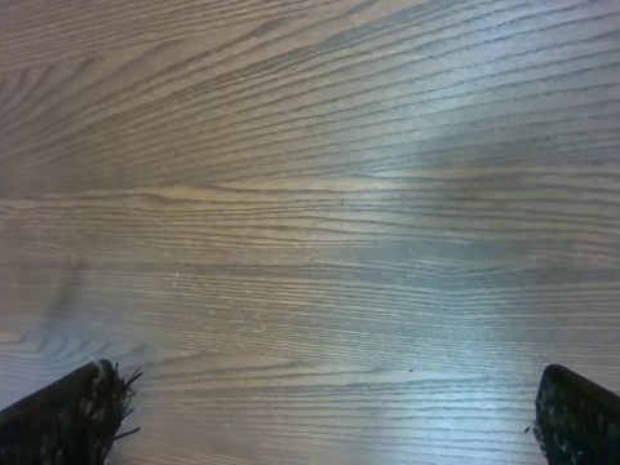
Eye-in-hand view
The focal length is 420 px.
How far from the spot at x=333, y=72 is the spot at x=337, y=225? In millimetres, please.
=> about 115 mm
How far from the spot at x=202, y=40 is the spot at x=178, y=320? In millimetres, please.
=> about 257 mm
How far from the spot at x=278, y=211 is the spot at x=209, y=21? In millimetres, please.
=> about 158 mm
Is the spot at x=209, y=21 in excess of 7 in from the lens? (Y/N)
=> Y
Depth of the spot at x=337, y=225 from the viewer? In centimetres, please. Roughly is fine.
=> about 33 cm
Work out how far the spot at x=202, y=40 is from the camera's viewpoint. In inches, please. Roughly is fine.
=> about 13 in
